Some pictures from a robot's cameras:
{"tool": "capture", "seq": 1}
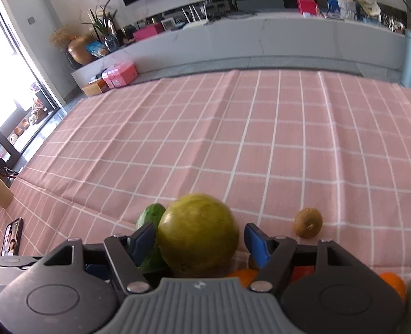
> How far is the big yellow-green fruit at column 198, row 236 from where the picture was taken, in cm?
12 cm
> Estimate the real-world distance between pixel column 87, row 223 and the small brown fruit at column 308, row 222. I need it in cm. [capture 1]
26 cm
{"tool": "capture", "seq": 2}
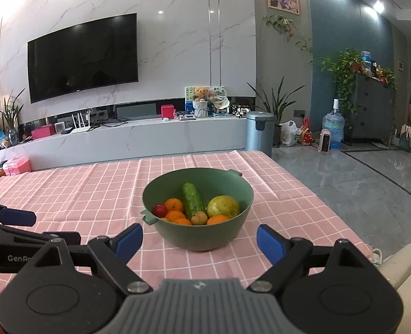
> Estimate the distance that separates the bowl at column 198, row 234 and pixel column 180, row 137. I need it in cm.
164 cm
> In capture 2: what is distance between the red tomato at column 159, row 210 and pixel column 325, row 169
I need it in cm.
166 cm
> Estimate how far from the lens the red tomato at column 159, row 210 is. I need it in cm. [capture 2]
37 cm
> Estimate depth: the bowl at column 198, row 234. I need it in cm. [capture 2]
28 cm
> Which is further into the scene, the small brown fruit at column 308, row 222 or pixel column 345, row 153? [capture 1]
pixel column 345, row 153
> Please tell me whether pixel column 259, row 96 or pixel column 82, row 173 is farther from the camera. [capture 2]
pixel column 259, row 96
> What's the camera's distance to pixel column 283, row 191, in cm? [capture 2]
51 cm
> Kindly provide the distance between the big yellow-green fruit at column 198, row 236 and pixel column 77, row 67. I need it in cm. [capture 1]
267 cm
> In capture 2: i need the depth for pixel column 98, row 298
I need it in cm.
4 cm
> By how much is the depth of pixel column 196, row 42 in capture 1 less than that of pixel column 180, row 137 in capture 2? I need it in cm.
47 cm
